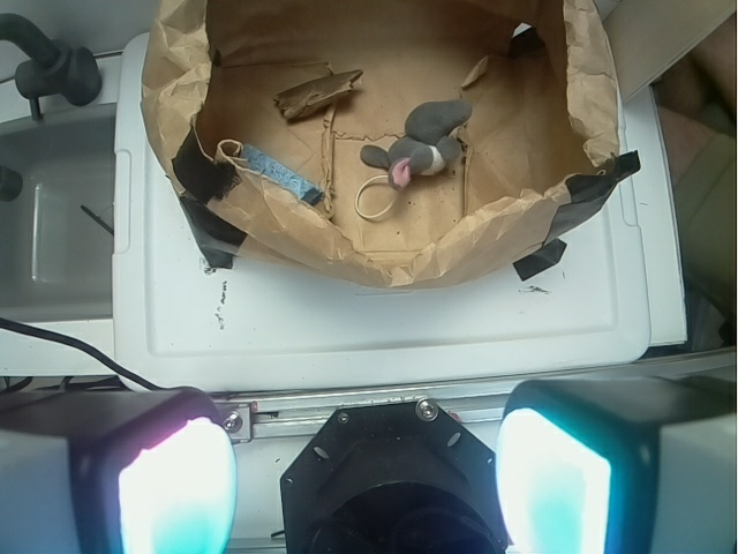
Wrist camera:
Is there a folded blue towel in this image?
Nope.

How far does the camera sit from the spot at <269, 458>?
11.0 inches.

Depth estimate for the spot at <405, 90>, please.
11.4 inches.

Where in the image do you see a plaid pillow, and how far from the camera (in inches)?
I can't see the plaid pillow here.

